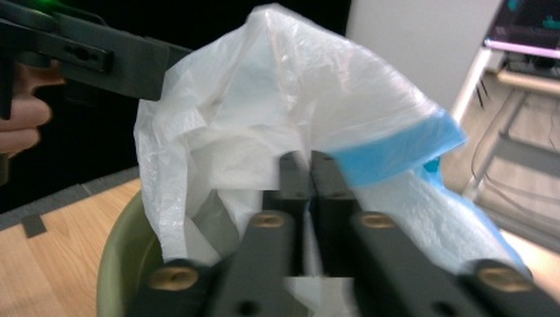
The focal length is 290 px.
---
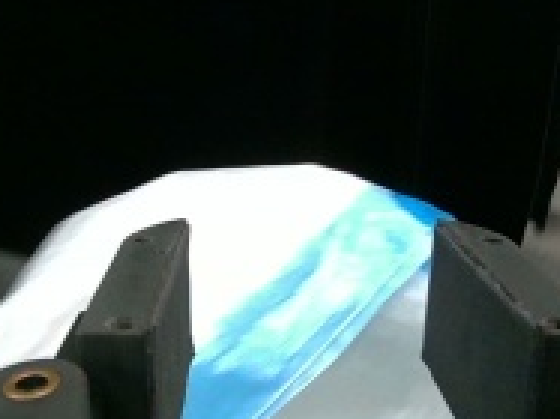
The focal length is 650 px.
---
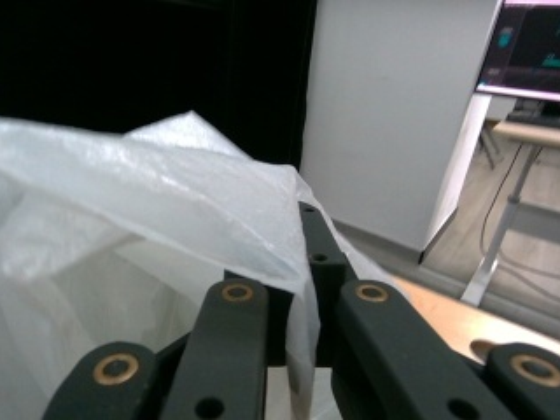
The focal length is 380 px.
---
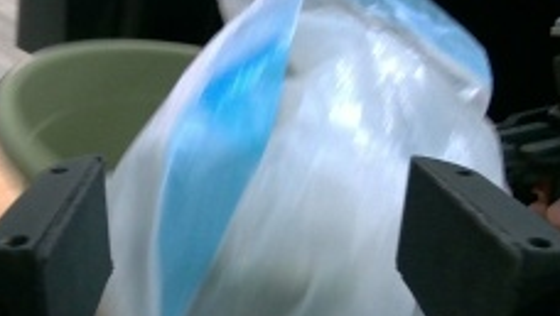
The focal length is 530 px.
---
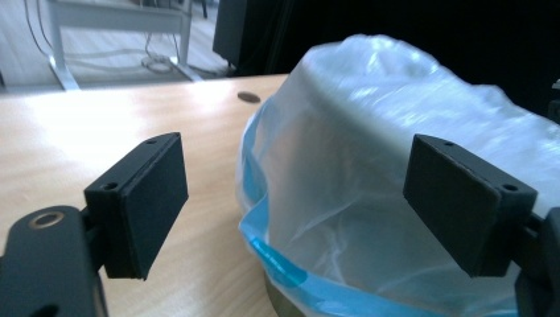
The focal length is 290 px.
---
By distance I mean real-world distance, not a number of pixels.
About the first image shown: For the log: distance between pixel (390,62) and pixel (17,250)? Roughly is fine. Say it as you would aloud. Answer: One hundred eighty-three centimetres
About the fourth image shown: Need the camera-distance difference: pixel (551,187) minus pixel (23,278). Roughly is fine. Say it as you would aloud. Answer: Twenty-nine centimetres
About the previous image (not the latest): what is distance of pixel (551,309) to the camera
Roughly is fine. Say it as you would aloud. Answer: Eight centimetres
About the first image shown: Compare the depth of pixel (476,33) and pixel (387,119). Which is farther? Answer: Pixel (476,33)
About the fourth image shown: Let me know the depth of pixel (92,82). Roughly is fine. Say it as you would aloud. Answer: Twenty-seven centimetres
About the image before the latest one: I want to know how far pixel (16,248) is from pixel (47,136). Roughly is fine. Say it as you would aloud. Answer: Nineteen centimetres
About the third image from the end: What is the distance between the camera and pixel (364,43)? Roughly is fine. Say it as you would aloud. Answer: One hundred seventy-six centimetres
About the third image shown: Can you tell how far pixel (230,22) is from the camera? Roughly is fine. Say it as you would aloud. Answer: One hundred forty-three centimetres
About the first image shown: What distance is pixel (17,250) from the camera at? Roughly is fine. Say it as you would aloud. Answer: Thirty-six centimetres
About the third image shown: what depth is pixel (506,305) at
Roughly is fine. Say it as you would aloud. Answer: One hundred sixty-eight centimetres
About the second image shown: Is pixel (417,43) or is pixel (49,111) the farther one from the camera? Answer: Pixel (417,43)
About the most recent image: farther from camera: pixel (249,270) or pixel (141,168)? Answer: Pixel (249,270)
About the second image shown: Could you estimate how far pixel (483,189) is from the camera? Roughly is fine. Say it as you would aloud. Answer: One hundred sixty-eight centimetres
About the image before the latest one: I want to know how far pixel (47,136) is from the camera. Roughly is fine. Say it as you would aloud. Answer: Twenty-five centimetres
